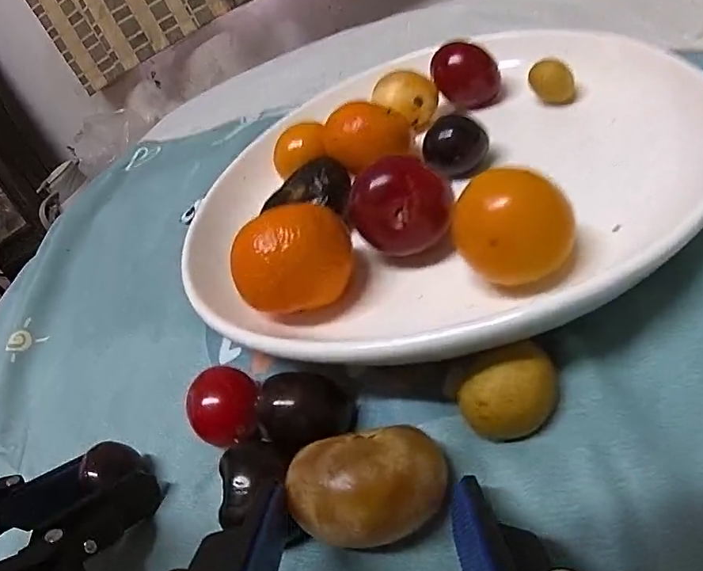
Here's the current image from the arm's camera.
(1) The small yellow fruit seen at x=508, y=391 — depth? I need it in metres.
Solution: roughly 0.120m
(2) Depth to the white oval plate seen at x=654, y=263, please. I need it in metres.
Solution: roughly 0.106m
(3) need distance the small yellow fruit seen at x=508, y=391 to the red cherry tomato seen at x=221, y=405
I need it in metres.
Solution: roughly 0.095m
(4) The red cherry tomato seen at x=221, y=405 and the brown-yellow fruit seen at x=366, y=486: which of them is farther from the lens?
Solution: the red cherry tomato
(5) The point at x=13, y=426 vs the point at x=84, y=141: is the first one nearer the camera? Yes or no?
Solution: yes
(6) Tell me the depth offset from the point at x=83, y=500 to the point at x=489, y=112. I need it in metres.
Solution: roughly 0.121m
